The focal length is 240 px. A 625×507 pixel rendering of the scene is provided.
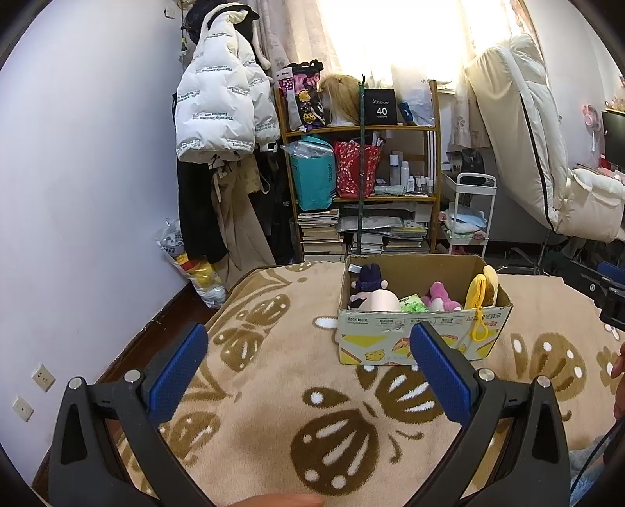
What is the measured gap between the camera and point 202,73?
23.71 inches

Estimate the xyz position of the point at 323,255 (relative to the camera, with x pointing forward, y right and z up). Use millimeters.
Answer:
(1211, 72, -6)

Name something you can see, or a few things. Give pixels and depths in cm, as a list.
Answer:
- pale round toy [377, 302]: 29.9 cm
- white jacket [219, 105]: 64.1 cm
- dark floor [164, 324]: 104.2 cm
- yellow plush [483, 289]: 26.0 cm
- wooden shelf [390, 199]: 102.3 cm
- beige bed blanket [274, 390]: 30.4 cm

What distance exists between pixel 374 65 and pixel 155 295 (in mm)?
1542

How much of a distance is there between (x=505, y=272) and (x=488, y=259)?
222 mm

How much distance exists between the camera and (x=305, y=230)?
1153 mm

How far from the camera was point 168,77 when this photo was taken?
34.12 inches

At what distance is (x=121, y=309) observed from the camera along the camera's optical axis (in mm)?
818

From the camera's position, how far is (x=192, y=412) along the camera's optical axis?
10.86 inches

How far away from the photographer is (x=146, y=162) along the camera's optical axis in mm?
886

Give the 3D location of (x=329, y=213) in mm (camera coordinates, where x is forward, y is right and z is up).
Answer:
(1097, 93, 186)

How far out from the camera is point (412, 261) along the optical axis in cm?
38.2

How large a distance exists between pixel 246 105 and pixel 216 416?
877mm

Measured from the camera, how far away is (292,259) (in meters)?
1.298

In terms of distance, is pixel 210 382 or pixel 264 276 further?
pixel 264 276

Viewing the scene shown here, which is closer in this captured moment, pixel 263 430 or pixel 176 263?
pixel 263 430

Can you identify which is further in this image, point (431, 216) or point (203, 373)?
point (431, 216)

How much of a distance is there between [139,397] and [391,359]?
1.075ft
